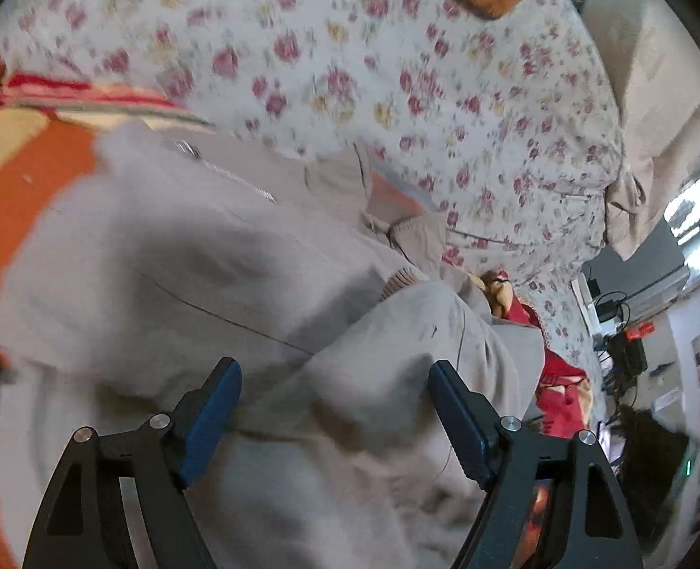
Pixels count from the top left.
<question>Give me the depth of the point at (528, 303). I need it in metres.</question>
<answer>0.504 m or so.</answer>
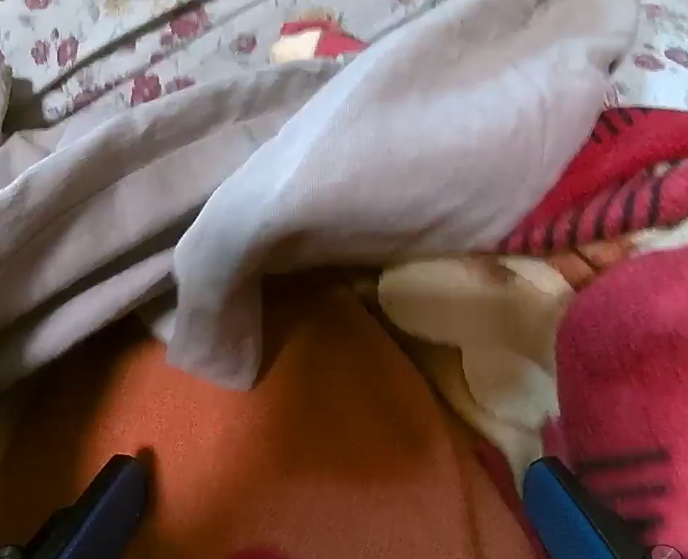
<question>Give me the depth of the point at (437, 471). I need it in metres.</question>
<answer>0.100 m or so.</answer>
